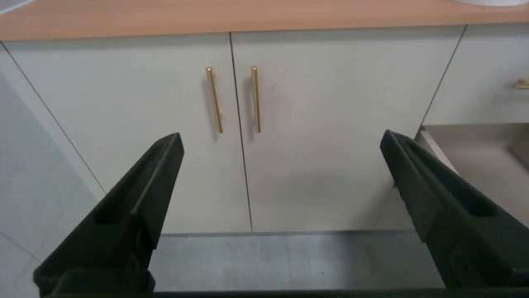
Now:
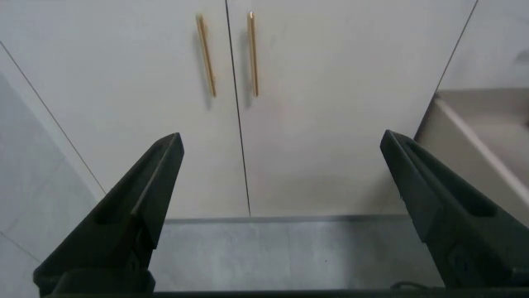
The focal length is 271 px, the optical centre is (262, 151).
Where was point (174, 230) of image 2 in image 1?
[180, 242]
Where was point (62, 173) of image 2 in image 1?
[80, 194]
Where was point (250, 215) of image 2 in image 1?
[252, 230]
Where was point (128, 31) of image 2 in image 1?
[145, 78]
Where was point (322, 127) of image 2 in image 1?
[319, 156]
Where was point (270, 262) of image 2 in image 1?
[271, 274]
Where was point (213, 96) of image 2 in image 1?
[219, 131]
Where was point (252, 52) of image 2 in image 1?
[255, 96]
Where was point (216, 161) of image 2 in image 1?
[221, 183]
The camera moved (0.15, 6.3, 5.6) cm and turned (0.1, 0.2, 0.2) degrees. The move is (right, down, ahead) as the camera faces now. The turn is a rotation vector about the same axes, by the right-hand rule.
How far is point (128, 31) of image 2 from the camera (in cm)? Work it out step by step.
Same point in image 1: (145, 78)
Lens distortion: small
With the camera's turn undone = (145, 78) rotated by (-0.1, -0.2, -0.2) degrees = (144, 79)
Parallax in y = 79 - 31 = 48 px
Pixels from centre = 79 - 151 = -72 px
Depth = (focal length * move down - pixels from centre * move ahead) / parallax = (271 * 6.3 - (-72) * 5.6) / 48 = (1707.3 - (-403.2)) / 48 = 2110.5 / 48 = 44.0 cm
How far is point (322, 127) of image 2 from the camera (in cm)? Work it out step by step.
Same point in image 1: (319, 156)
Lens distortion: small
With the camera's turn undone = (319, 156) rotated by (-0.1, -0.2, -0.2) degrees = (318, 156)
Parallax in y = 156 - 127 = 29 px
Pixels from centre = 156 - 151 = 5 px
Depth = (focal length * move down - pixels from centre * move ahead) / parallax = (271 * 6.3 - 5 * 5.6) / 29 = (1707.3 - 28) / 29 = 1679.3 / 29 = 57.9 cm
